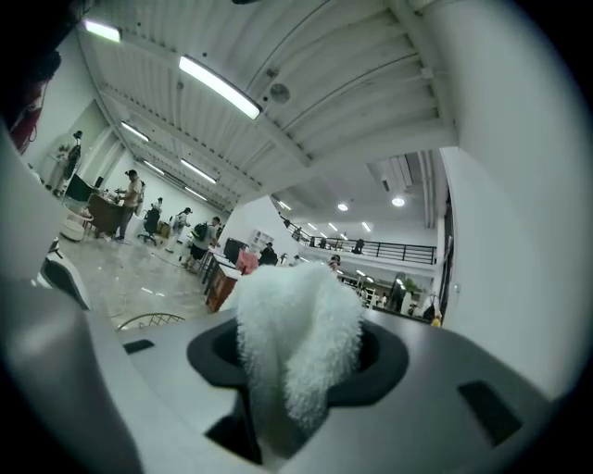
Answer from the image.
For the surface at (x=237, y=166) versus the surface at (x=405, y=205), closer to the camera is the surface at (x=237, y=166).
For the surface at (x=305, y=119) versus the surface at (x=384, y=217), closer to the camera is the surface at (x=305, y=119).
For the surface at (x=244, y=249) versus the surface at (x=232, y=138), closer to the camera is the surface at (x=232, y=138).
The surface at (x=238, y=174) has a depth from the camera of 3.21 m.
